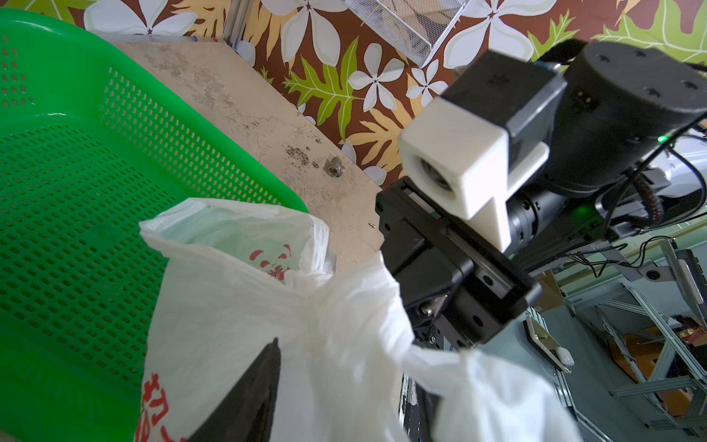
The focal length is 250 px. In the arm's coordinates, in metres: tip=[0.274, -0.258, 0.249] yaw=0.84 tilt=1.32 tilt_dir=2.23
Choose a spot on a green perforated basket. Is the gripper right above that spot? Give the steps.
Green perforated basket: at (109, 149)
Spot straight below the gripper: (351, 357)
Gap right in the picture ≈ -0.223 m
Gap up in the picture ≈ 0.250 m
Picture right, in the arm's axes = (cos(yaw), sin(yaw)) = (cos(0.84), sin(0.84)) = (0.667, 0.745)
Picture up, in the arm's axes = (-sin(yaw), cos(yaw)) = (-0.745, 0.667)
Move = gap right · picture right + gap up · picture up = -0.223 · (0.667, 0.745) + 0.250 · (-0.745, 0.667) = (-0.335, 0.001) m
Target = tip + move = (0.274, -0.258) + (-0.335, 0.001) = (-0.061, -0.257) m
Length of the move = √((-0.335)² + 0.001²) = 0.335 m
Lined up (within 0.02 m)? 0.335 ≥ 0.02, so no
